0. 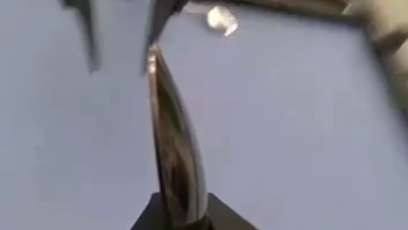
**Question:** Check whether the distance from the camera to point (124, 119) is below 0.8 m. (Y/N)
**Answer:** Y

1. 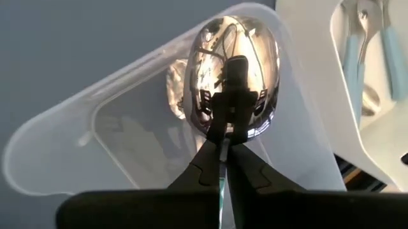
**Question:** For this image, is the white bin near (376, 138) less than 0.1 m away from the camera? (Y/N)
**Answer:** N

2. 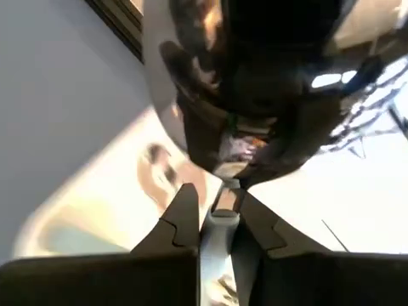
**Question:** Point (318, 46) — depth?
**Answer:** 0.063 m

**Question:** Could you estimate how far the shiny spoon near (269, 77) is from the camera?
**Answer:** 0.067 m

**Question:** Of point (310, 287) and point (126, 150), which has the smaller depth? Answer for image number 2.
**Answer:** point (310, 287)

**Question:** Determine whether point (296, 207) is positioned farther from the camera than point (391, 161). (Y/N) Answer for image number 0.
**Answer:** N

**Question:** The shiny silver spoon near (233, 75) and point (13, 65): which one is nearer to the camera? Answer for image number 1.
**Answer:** the shiny silver spoon near (233, 75)

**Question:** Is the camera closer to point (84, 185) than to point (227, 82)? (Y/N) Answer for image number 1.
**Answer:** N

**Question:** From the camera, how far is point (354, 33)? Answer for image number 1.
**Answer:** 0.204 m

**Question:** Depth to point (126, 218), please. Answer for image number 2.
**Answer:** 0.208 m

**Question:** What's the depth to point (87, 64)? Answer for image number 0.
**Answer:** 0.456 m

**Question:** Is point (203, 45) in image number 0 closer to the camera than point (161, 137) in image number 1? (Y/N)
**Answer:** N

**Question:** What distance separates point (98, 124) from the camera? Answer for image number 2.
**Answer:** 0.208 m

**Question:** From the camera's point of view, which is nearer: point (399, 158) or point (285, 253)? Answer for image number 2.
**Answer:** point (285, 253)

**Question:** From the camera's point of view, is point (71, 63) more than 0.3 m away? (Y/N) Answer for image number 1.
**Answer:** N

